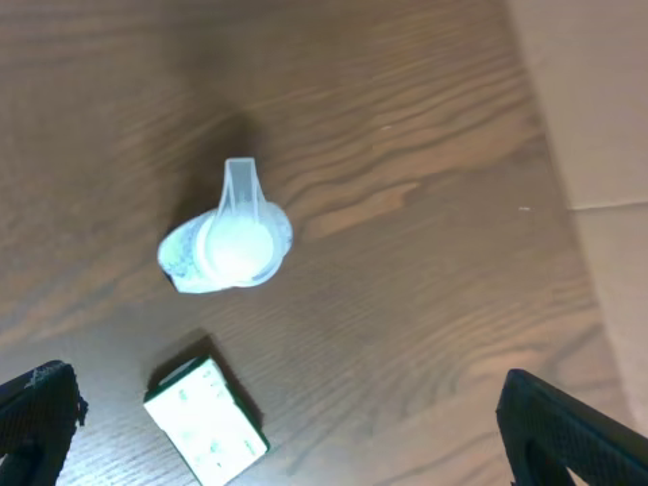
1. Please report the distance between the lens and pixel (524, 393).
3.5 in.
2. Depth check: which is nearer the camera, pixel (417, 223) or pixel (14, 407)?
Pixel (14, 407).
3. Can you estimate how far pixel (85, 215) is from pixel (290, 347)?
7.6 in.
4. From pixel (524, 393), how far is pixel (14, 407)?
3.7 in.
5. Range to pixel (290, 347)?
14.4 in.
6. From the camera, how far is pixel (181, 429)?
12.2 in.
